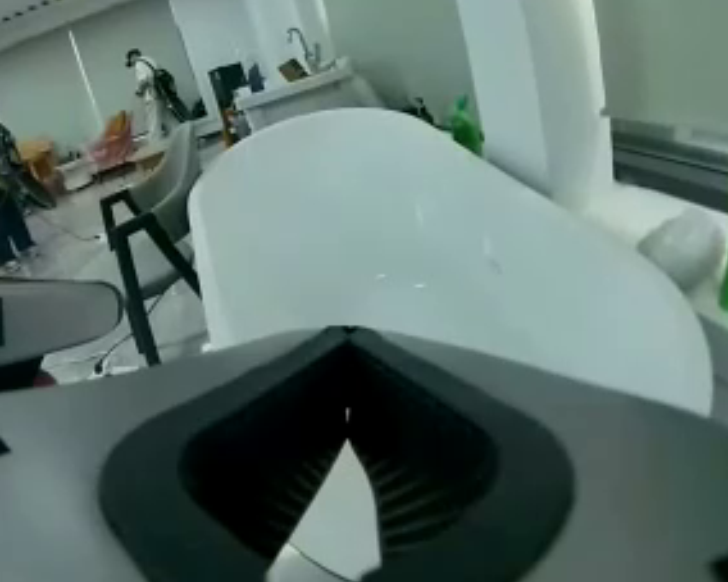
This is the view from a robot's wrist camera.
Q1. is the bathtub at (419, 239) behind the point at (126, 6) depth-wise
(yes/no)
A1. no

